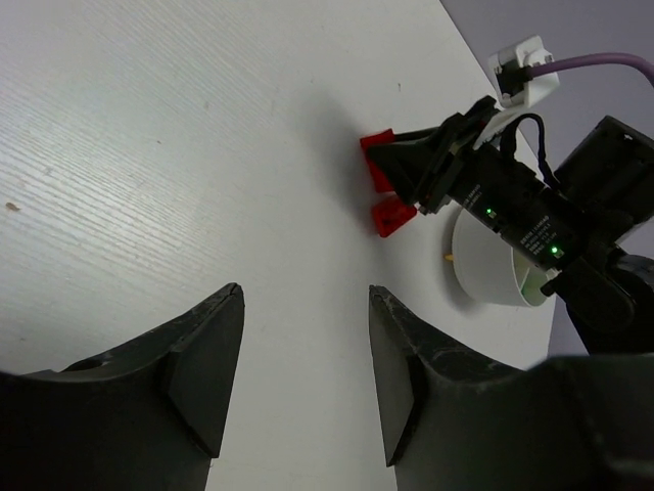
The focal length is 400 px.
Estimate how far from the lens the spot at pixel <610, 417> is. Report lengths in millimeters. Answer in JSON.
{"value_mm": 31}
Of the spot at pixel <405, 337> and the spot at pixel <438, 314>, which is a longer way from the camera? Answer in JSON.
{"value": "spot at pixel <438, 314>"}
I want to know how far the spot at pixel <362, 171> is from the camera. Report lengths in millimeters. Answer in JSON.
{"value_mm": 437}
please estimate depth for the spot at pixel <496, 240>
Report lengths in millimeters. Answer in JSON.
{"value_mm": 476}
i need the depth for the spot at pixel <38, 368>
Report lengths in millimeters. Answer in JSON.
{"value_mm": 243}
